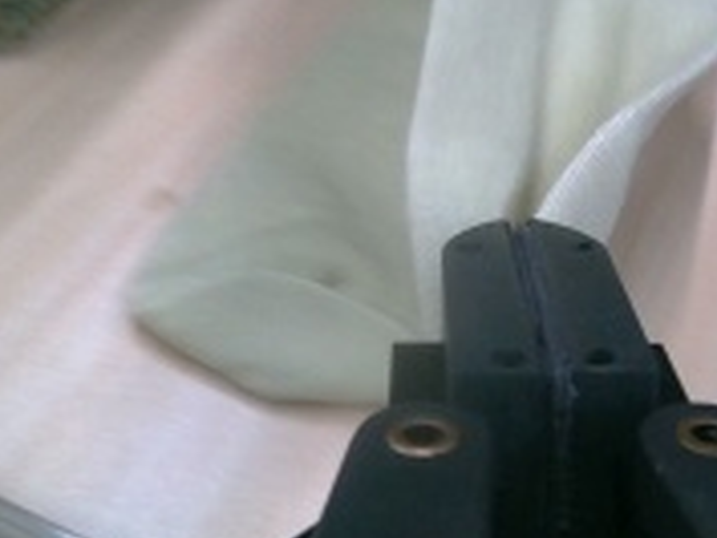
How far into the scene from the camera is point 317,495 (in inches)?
5.97

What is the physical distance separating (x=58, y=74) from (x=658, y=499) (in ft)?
0.559

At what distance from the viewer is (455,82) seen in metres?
0.127

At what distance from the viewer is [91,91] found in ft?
0.645

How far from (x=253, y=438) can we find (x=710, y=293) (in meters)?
0.104

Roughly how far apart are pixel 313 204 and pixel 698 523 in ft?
0.444

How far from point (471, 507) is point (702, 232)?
15.5 centimetres

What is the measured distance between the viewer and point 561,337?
83mm

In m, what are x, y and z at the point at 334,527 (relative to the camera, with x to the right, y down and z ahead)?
(-0.002, 0.018, 0.062)

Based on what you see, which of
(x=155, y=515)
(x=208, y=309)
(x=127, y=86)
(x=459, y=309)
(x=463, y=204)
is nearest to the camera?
(x=459, y=309)

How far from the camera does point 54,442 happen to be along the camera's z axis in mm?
151

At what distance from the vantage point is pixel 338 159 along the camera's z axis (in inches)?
7.65

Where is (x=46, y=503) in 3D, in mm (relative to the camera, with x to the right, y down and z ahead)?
(-49, 37, 146)

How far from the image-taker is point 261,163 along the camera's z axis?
0.626ft

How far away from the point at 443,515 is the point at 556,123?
8.6 cm

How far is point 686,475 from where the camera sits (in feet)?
0.210

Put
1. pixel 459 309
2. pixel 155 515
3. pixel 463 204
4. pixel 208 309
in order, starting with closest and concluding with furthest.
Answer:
pixel 459 309 → pixel 463 204 → pixel 155 515 → pixel 208 309

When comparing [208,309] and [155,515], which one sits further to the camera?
[208,309]

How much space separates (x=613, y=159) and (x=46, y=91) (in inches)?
4.94

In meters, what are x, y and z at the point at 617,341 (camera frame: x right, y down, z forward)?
(0.024, 0.007, 0.081)

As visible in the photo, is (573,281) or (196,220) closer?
(573,281)

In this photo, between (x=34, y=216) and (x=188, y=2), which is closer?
(x=34, y=216)

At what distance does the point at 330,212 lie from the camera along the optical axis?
0.610 ft
